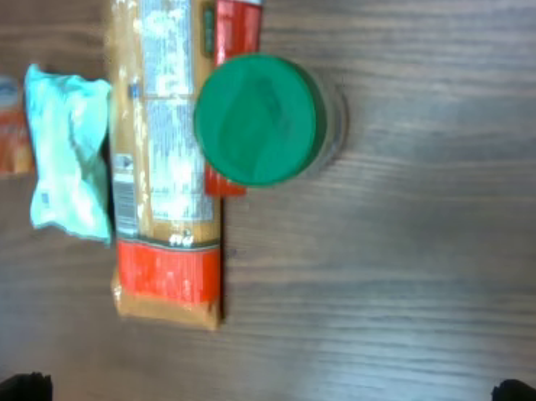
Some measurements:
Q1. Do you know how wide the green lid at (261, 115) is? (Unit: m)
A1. 0.065 metres.

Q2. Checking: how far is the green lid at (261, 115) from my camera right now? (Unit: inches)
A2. 9.1 inches.

